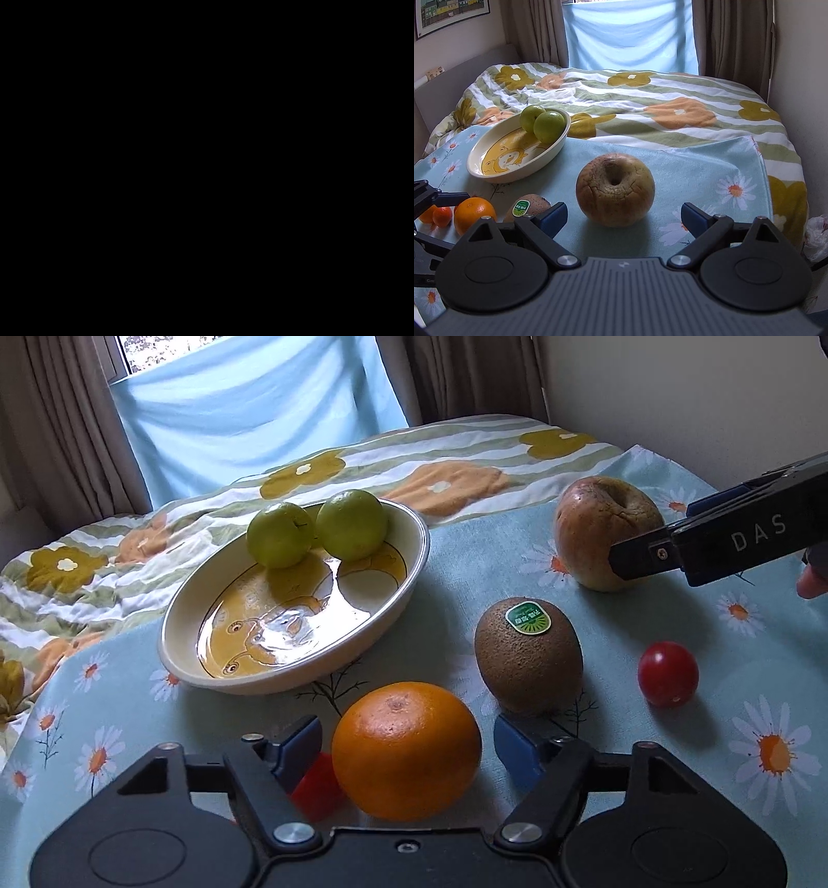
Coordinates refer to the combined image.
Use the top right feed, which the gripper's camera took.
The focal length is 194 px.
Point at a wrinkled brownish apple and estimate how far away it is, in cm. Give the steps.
Position in the image: (616, 189)
Opposite edges: (575, 189), (655, 189)
Size in pixels = 655 - 575 = 80 px
Real size ≈ 7.0 cm
Distance = focal length · real size / size in pixels = 194 · 7.0 / 80 = 17.0 cm
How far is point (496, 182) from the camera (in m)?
0.226
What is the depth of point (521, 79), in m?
1.175
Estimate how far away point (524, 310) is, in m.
0.033
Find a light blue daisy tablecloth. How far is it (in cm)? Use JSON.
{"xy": [712, 165], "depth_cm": 24.1}
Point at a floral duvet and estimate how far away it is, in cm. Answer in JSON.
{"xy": [673, 98], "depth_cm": 81.8}
